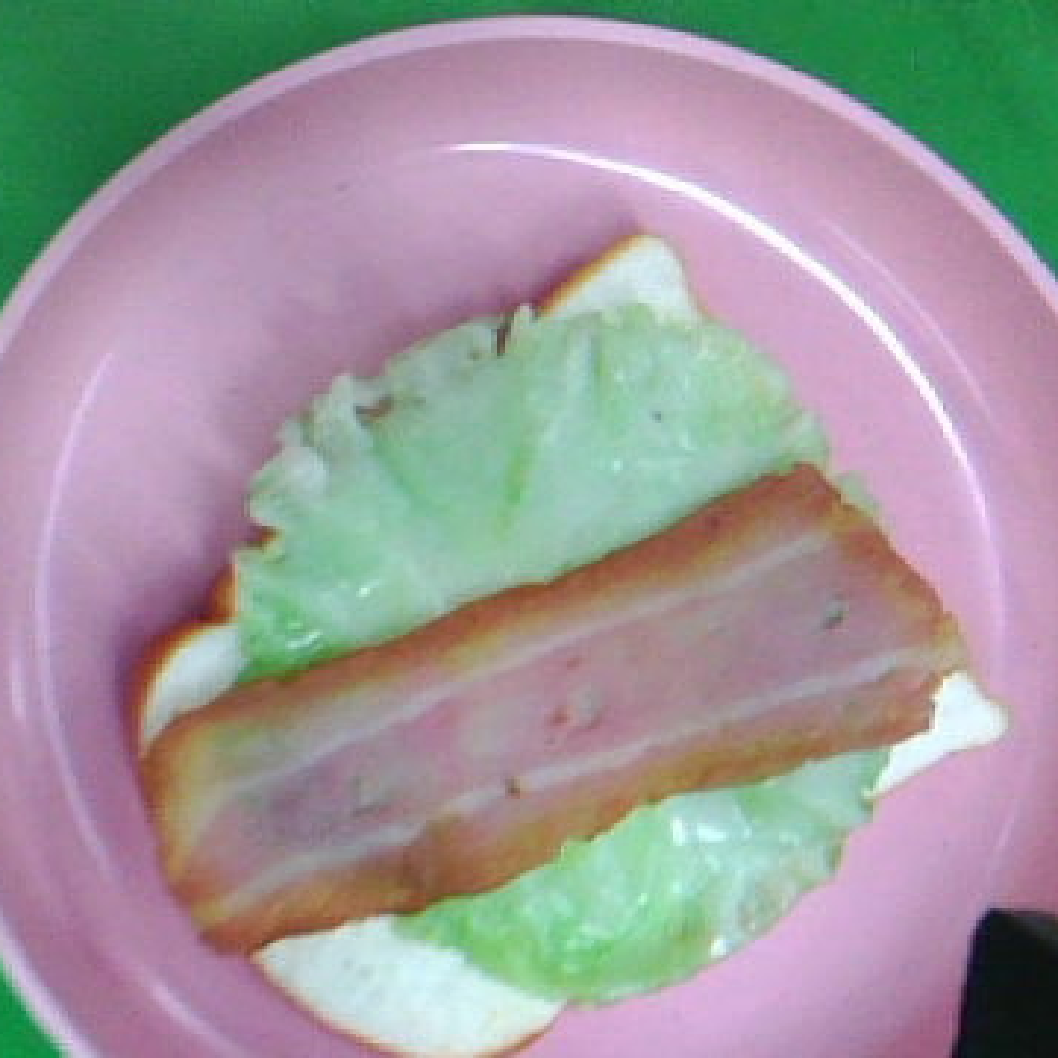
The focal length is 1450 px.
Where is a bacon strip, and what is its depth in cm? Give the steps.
Position in the image: (762, 639)
Opposite edges: (162, 851), (919, 577)
Size in pixels = √((919 - 162)² + (851 - 577)²) = 805 px
Actual size ≈ 13.2 cm
Depth = focal length · actual size / size in pixels = 1450 · 13.2 / 805 = 23.8 cm
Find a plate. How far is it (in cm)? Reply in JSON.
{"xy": [401, 183], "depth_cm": 24.6}
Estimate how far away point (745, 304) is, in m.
0.256
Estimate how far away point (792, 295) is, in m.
0.258
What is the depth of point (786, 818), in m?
0.246
